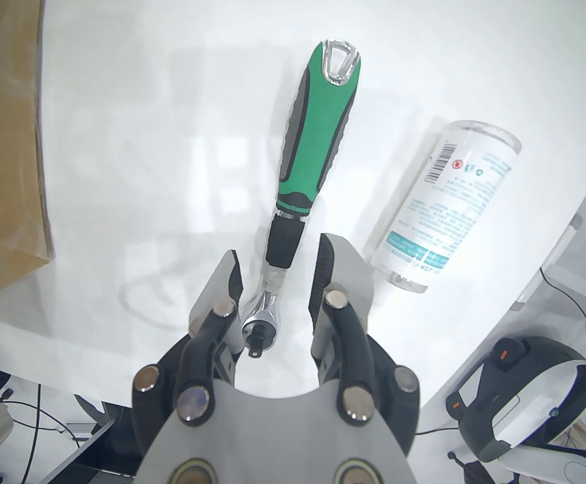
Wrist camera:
the white printed label at <450, 202> distance from lens:
115 millimeters.
the spot at pixel <176, 47> distance from lens:
111 millimeters.
the spot at pixel <425, 57> distance from lens:
117 millimeters.
the spot at pixel <177, 362> distance from lens:
73 millimeters.
the spot at pixel <395, 178> distance from lens:
144 millimeters.
the spot at pixel <387, 182> distance from lens:
145 millimeters.
